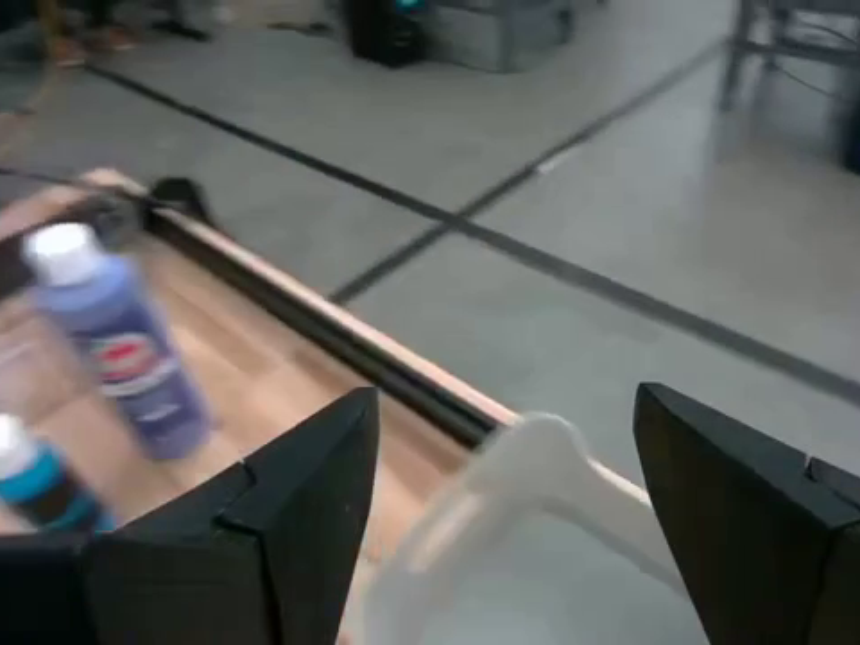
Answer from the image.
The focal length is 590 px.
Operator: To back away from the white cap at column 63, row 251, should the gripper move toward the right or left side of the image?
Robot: right
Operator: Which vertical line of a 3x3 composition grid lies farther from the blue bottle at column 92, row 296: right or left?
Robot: right
